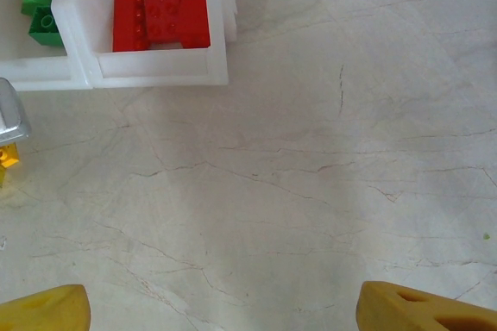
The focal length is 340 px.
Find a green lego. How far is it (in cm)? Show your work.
Location: (43, 30)
Edges: (46, 7), (46, 45)
Span in the image = 45 - 7 = 38 px
Physical span ≈ 3.7 cm
Distance from the camera = focal length · physical span / span in the image = 340 · 3.7 / 38 = 33.1 cm
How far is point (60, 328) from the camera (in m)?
0.078
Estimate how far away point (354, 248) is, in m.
0.245
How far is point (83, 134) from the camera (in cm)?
31.7
